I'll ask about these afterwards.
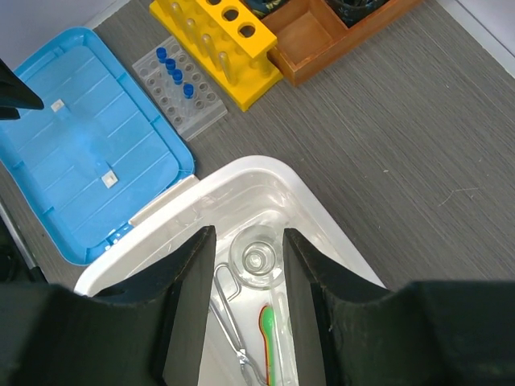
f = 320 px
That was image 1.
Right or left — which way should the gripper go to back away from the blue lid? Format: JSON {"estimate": "right"}
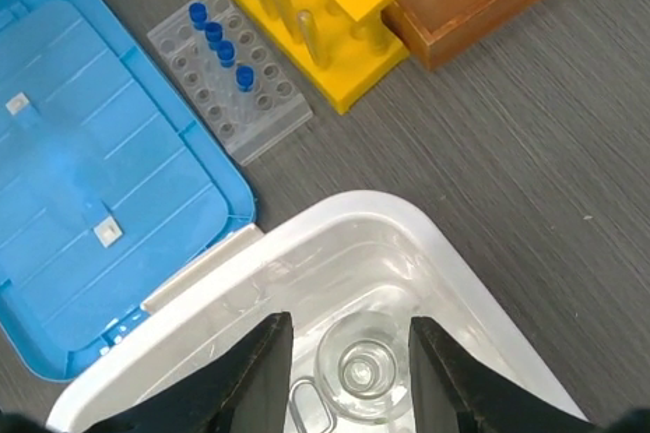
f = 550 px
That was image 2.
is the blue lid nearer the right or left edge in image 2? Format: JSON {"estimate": "left"}
